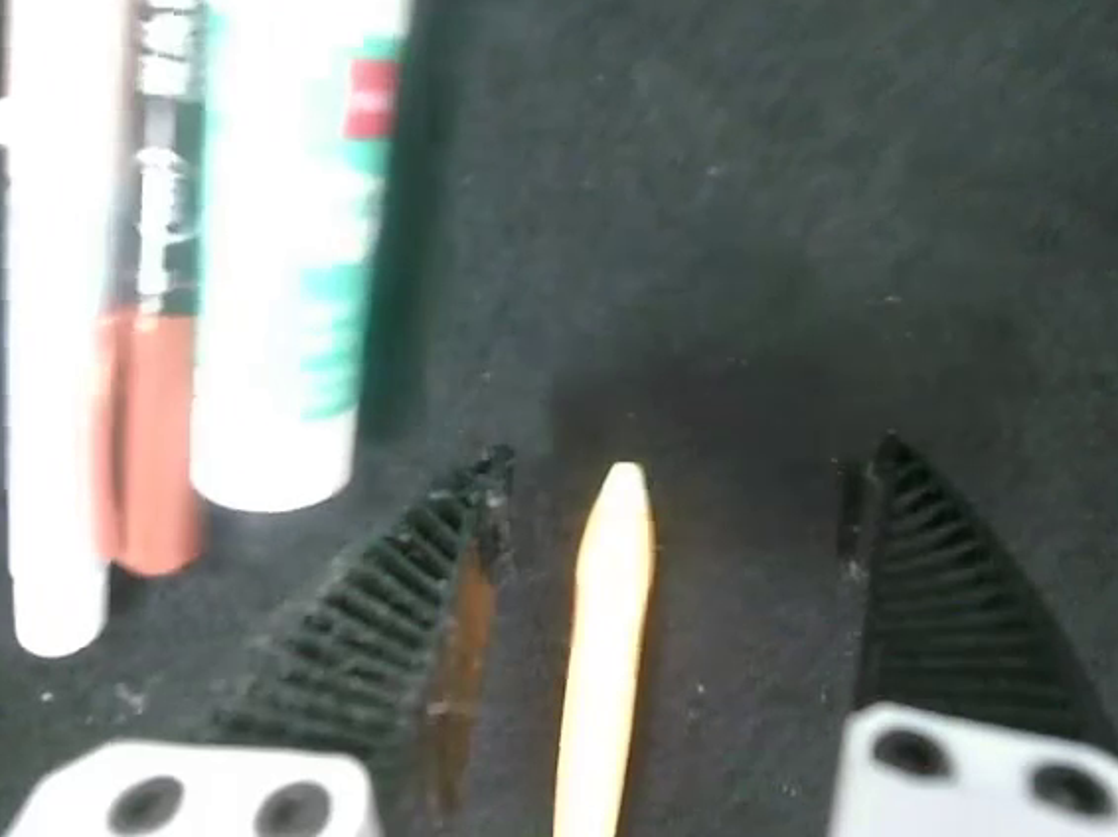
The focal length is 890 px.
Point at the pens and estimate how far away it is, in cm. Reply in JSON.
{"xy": [93, 285], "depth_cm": 11.2}
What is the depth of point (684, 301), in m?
0.126
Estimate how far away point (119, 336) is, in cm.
11.3
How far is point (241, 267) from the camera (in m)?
0.104
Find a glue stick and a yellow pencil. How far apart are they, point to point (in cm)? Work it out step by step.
Glue stick: pixel (303, 208), depth ≈ 10.2 cm
Yellow pencil: pixel (601, 640), depth ≈ 13.8 cm
Gap across the image ≈ 6.9 cm
Depth gap = 13.8 - 10.2 = 3.6 cm
Distance = sqrt(gap across the image^2 + depth gap^2) = sqrt(6.9^2 + 3.6^2) = 7.8 cm
